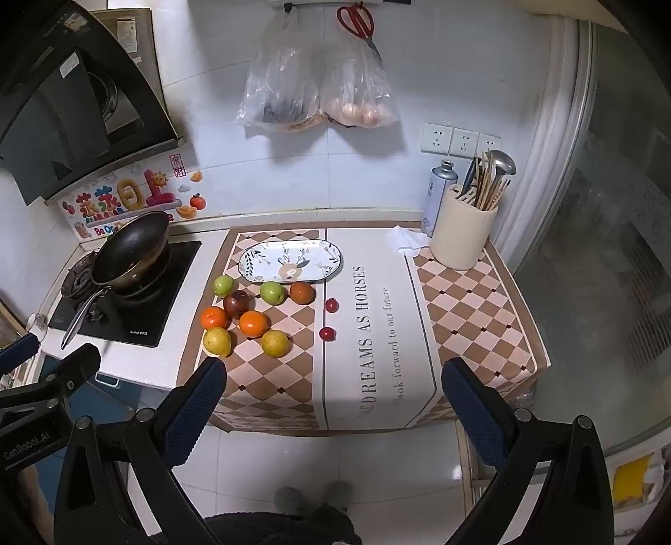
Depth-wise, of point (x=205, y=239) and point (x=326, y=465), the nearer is point (x=205, y=239).
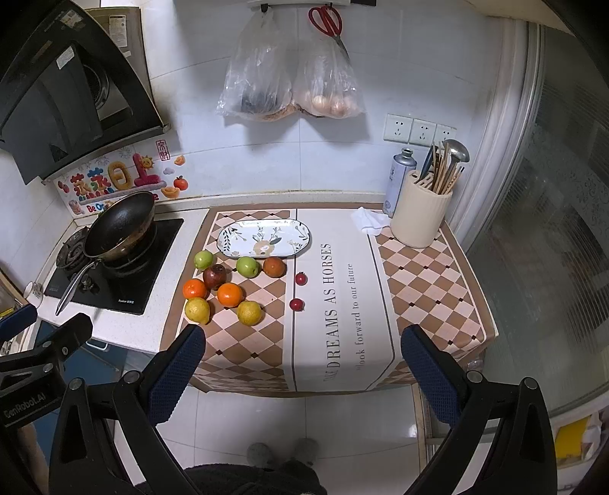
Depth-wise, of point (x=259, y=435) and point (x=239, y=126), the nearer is point (x=239, y=126).
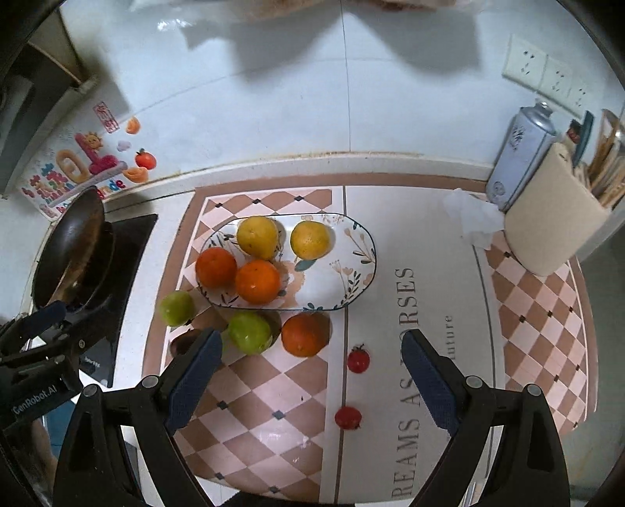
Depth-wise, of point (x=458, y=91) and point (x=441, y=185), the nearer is point (x=458, y=91).
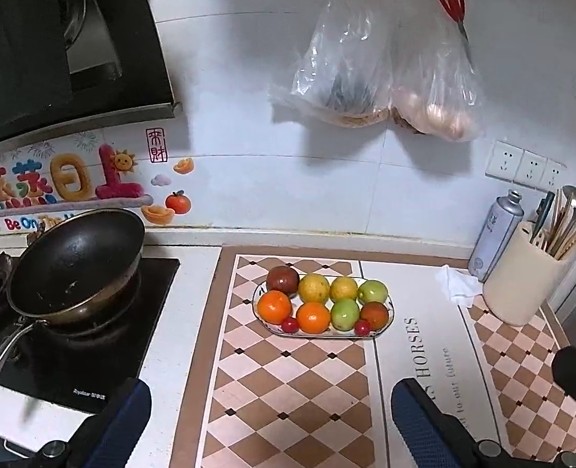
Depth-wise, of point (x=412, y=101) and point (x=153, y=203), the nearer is point (x=412, y=101).
